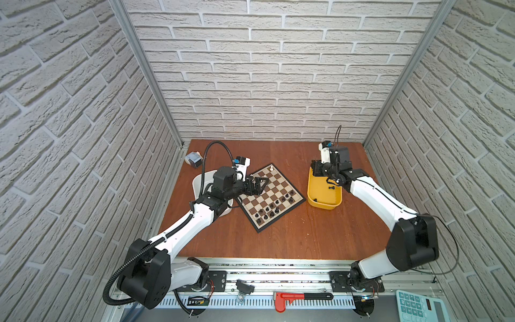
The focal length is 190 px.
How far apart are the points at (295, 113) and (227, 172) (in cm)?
65.8
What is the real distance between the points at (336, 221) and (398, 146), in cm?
50.2
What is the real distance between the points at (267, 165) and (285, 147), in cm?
19.5
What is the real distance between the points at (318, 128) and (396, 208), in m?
0.791
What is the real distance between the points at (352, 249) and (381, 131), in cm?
70.5
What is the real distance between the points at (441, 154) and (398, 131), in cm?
27.9
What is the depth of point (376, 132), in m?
1.182
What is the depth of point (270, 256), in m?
0.820
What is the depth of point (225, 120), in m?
1.155
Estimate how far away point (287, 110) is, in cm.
110.9
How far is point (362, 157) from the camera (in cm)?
119.6
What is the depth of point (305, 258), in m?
0.818
